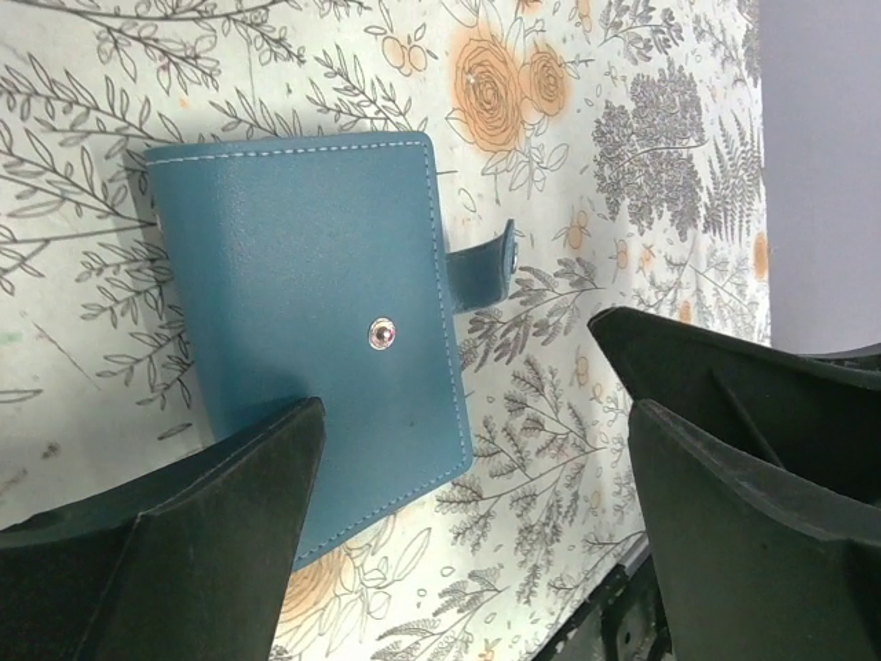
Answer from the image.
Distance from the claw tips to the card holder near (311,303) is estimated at 48 mm.
